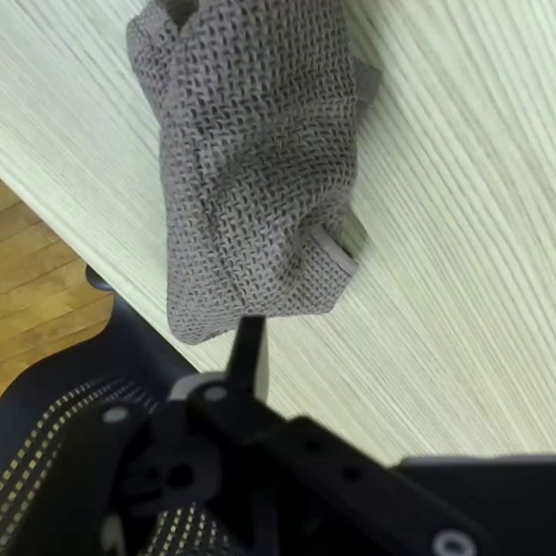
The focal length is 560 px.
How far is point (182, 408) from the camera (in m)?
0.114
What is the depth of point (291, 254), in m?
0.255
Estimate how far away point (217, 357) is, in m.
0.412
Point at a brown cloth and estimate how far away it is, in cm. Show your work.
Pixel: (261, 171)
Edge pixels: (160, 174), (356, 145)
Apparent size = sqrt((356 - 160)^2 + (174 - 145)^2) = 198 px
True size ≈ 8.8 cm
Depth = focal length * true size / apparent size = 560 * 8.8 / 198 = 24.9 cm
